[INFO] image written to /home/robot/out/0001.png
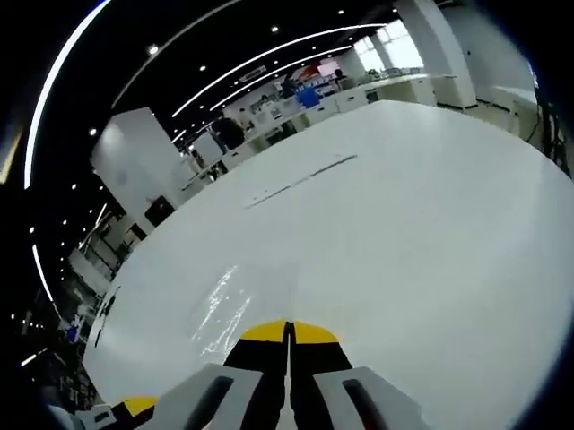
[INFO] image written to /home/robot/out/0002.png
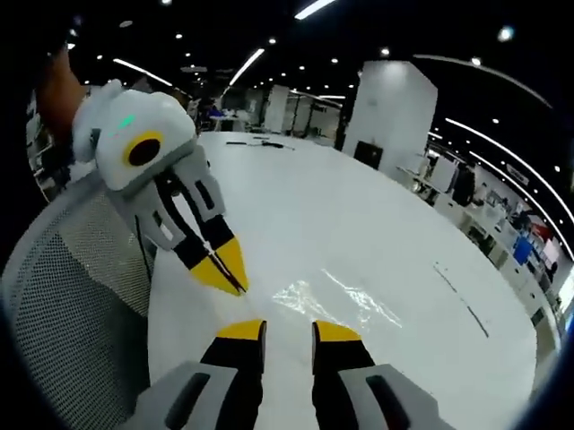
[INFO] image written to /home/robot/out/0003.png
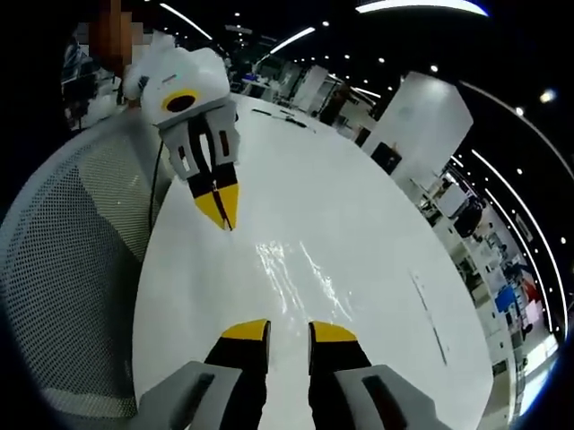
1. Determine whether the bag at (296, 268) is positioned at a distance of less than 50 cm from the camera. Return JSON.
{"value": true}
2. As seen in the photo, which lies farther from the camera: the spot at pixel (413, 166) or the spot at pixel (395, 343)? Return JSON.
{"value": "spot at pixel (413, 166)"}
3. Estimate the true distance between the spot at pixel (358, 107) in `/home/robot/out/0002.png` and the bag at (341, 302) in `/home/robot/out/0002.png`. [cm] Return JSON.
{"value_cm": 273.7}
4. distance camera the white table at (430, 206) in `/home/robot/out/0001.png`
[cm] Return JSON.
{"value_cm": 19.2}
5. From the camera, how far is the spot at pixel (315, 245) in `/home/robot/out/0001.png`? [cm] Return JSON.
{"value_cm": 25.3}
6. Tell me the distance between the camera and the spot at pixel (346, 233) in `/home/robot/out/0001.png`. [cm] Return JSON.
{"value_cm": 24.0}
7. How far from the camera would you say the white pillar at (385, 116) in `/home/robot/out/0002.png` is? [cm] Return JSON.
{"value_cm": 182.5}
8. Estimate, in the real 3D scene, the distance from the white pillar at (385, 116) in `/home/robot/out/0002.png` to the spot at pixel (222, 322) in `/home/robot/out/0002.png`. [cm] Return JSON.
{"value_cm": 255.3}
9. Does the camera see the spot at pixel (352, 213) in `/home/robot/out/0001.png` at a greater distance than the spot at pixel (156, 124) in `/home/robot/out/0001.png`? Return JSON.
{"value": false}
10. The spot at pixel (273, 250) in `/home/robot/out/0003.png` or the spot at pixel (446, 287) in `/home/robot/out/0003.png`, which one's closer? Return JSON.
{"value": "spot at pixel (273, 250) in `/home/robot/out/0003.png`"}
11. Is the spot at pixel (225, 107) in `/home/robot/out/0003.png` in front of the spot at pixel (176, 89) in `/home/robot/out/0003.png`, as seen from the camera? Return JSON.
{"value": false}
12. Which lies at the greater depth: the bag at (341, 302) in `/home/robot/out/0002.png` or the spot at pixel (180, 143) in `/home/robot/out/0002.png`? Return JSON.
{"value": "bag at (341, 302) in `/home/robot/out/0002.png`"}
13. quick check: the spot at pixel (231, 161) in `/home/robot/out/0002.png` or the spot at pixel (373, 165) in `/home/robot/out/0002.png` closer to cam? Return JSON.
{"value": "spot at pixel (231, 161) in `/home/robot/out/0002.png`"}
